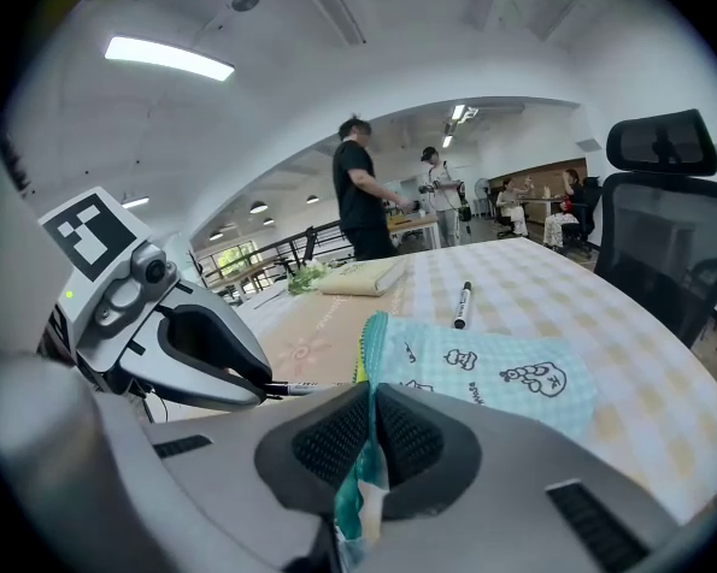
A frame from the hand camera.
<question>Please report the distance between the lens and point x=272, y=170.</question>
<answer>2686mm</answer>
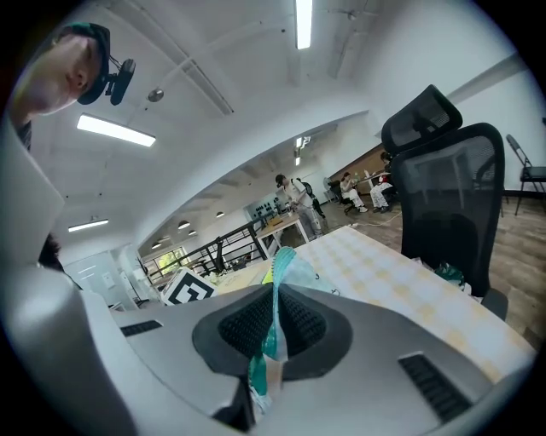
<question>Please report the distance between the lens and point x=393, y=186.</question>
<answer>2154mm</answer>
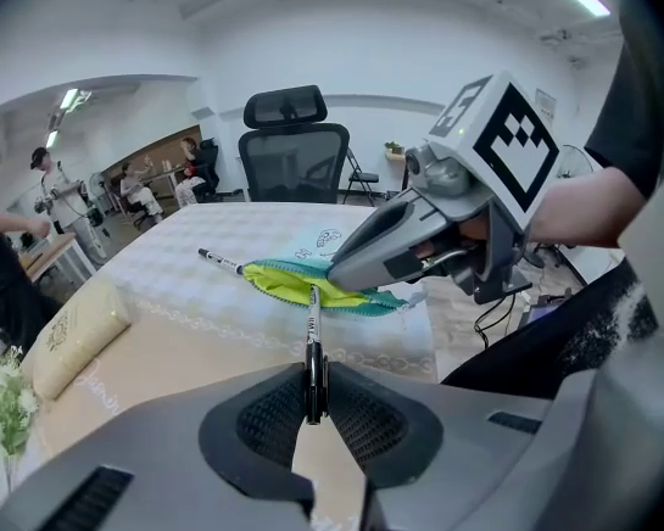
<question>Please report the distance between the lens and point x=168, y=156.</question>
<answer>2585mm</answer>
